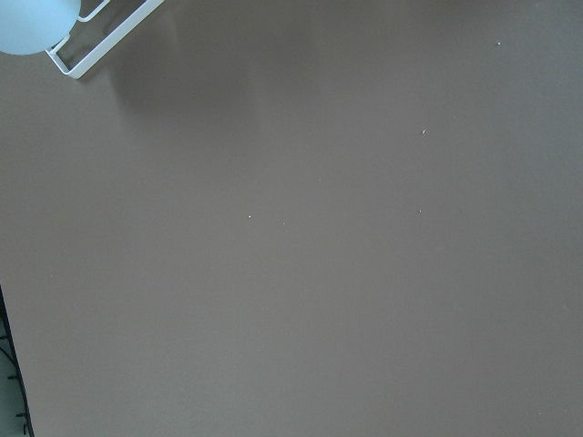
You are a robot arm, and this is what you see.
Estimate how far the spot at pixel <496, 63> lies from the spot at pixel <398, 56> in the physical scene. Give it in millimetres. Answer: 77 millimeters.
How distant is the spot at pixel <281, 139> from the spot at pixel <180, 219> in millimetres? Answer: 113 millimeters.
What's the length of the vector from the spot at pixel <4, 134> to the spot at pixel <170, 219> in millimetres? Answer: 176 millimeters.
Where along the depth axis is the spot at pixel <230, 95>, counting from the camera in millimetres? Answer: 363 millimeters.
